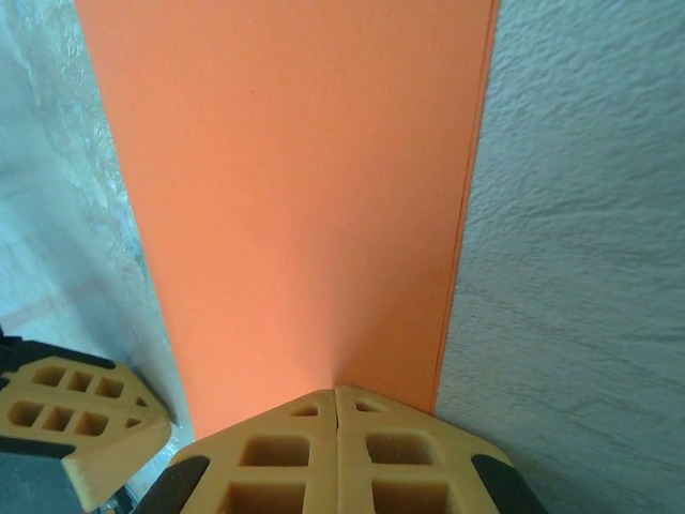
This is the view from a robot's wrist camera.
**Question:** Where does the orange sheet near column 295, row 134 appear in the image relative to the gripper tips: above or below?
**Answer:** above

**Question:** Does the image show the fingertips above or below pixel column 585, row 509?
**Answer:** above

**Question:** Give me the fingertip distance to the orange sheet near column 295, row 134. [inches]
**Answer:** 2.3 inches

